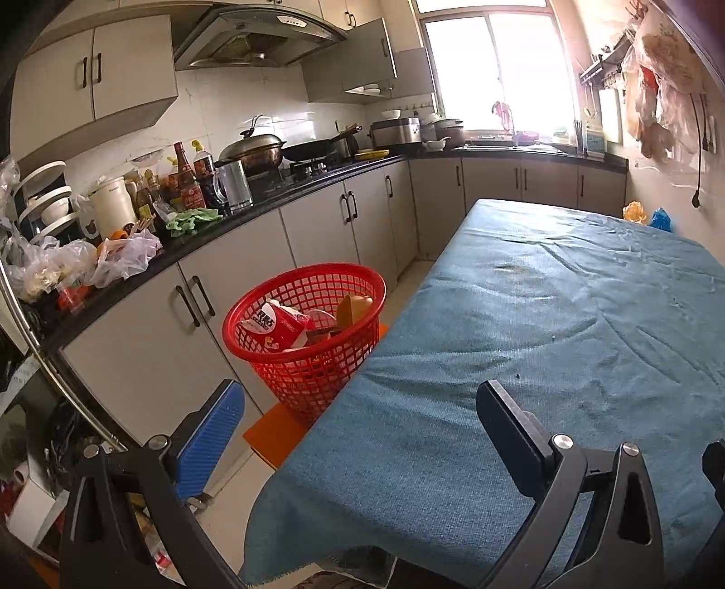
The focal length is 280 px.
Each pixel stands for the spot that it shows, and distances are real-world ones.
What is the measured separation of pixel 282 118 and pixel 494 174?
51.89 inches

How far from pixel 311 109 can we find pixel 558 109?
71.50 inches

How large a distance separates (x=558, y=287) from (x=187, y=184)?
99.2cm

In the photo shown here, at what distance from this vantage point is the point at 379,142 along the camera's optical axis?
64.82 inches

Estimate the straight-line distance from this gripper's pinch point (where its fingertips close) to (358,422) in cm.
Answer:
7.1

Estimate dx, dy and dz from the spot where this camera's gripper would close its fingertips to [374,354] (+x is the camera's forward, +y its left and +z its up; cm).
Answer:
(10.8, -1.3, -1.2)

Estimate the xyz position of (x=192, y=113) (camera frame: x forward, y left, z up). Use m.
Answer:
(0.898, 0.784, 0.874)

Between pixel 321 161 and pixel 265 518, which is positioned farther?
pixel 321 161

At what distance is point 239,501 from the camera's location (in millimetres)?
707

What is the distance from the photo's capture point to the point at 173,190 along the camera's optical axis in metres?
0.806

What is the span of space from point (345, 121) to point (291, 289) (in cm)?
200.4

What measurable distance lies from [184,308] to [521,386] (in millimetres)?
744

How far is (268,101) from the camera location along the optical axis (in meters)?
1.250

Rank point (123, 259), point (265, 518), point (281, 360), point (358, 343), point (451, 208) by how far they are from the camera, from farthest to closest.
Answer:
point (451, 208) → point (123, 259) → point (358, 343) → point (281, 360) → point (265, 518)

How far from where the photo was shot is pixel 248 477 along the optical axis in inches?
31.05

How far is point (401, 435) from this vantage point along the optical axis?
0.548 feet

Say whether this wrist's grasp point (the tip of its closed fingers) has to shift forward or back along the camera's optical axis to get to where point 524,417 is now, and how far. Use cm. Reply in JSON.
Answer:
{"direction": "back", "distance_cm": 5.6}

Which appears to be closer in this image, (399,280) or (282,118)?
(282,118)

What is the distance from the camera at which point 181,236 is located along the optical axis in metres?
0.657

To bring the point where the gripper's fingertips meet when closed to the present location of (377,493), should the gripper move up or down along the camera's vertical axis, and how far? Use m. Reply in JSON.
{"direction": "down", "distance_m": 0.078}

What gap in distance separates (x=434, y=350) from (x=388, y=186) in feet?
4.645

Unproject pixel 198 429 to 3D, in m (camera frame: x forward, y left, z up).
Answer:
(0.072, 0.053, -0.042)

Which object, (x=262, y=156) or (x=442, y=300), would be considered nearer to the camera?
(x=442, y=300)

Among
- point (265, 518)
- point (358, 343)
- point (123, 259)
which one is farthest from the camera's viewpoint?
point (123, 259)

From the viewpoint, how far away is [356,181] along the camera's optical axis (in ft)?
3.948

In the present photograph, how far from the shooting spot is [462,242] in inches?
16.09

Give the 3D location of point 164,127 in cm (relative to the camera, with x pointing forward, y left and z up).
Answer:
(81.1, 85.6, 75.7)
